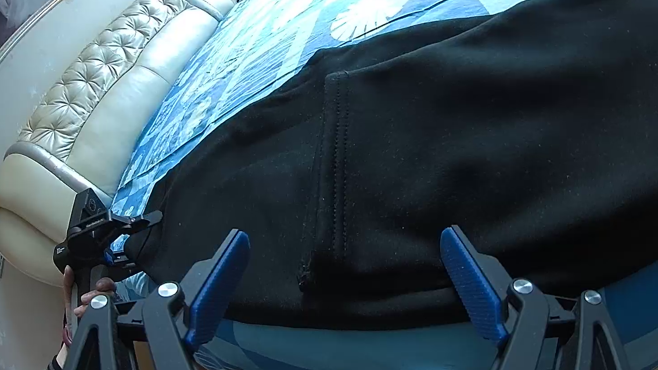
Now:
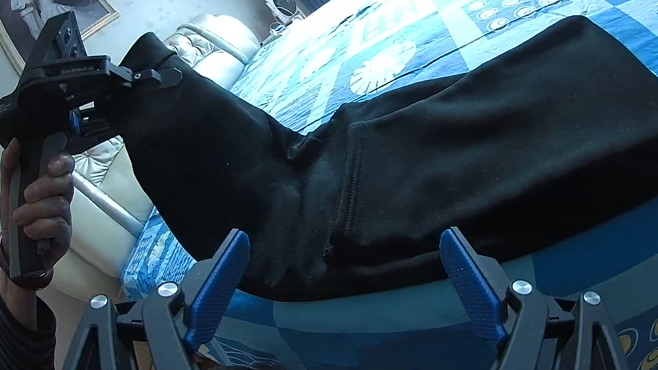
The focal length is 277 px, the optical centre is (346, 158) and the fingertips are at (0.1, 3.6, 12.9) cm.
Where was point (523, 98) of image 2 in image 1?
[589, 55]
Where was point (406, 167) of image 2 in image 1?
[418, 143]
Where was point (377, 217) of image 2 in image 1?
[379, 225]
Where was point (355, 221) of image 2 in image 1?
[346, 231]
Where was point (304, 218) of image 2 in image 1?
[268, 218]
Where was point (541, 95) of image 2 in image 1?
[613, 55]
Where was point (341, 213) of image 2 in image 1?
[324, 219]
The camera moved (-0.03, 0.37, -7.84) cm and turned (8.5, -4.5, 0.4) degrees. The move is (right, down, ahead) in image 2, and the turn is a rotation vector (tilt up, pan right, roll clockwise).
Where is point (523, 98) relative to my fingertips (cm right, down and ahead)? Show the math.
In image 1: (589, 55)
Lens distortion: too large to triangulate
Estimated depth ≈ 16.1 cm
Right of the camera ≈ 12.4 cm
Down from the camera ≈ -4.2 cm
Offset = (right, down, depth) - fingertips = (12.4, -4.2, 16.1) - (0.1, 3.6, 12.9) = (12.3, -7.8, 3.2) cm
Between the fingers? no
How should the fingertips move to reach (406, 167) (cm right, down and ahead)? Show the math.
In image 1: (418, 143)
Lens distortion: small
Without the rotation = (418, 143) rotated by (-8.5, 4.5, -0.4) degrees = (442, 184)
Shift in x = 442 - 406 = 36 px
Pixels from centre = 442 - 346 = 96 px
Depth = (focal length × move right - pixels from centre × move ahead) / shift = (277 × (-0.03) - 96 × (-7.84)) / 36 = (-8.31 - (-752.64)) / 36 = 744.33 / 36 = 20.7 cm
Right of the camera = (x - centre x) × depth / focal length = (406 - 346) × 20.7 / 277 = 4.5 cm
Down from the camera = (y - centre y) × depth / focal length = (167 - 158) × 20.7 / 277 = 0.7 cm
Offset = (right, down, depth) - fingertips = (4.5, 0.7, 20.7) - (0.1, 3.6, 12.9) = (4.4, -2.9, 7.8) cm
Between the fingers? no
